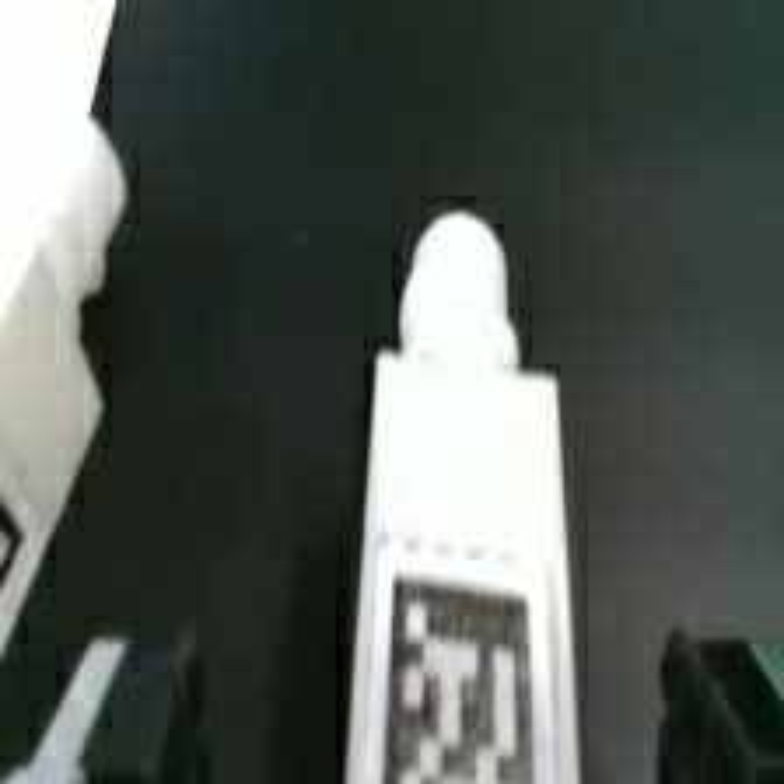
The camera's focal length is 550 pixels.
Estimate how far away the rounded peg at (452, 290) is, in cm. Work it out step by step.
Actual size ≈ 2.0 cm
Edge pixels: (404, 290), (505, 290)
Size in pixels = 505 - 404 = 101 px
Depth = focal length * actual size / size in pixels = 550 * 2.0 / 101 = 10.9 cm
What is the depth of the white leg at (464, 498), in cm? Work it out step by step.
Actual size ≈ 2.9 cm
Edge pixels: (365, 498), (561, 498)
Size in pixels = 561 - 365 = 196 px
Depth = focal length * actual size / size in pixels = 550 * 2.9 / 196 = 8.1 cm
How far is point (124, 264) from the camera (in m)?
0.137
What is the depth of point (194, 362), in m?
0.128
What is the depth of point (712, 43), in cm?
17.4
